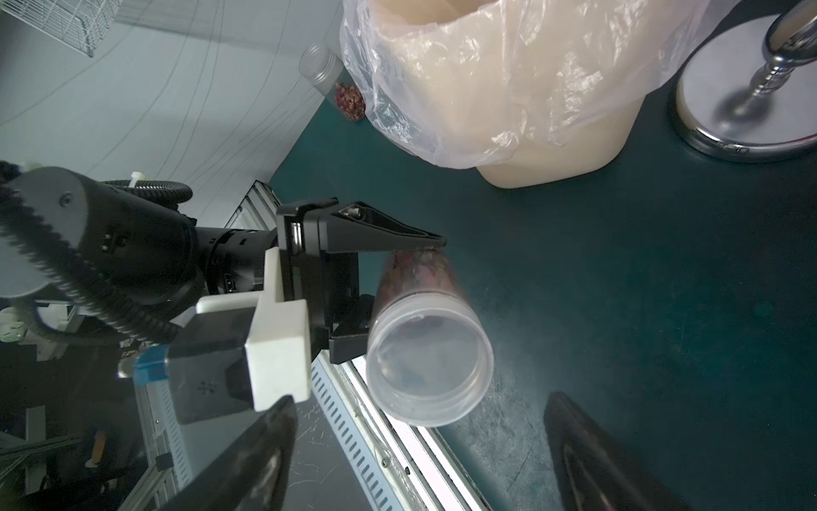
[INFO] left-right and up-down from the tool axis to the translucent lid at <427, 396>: 0.3 centimetres right; 2.8 centimetres down
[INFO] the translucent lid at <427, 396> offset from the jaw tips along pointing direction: 2.8 centimetres
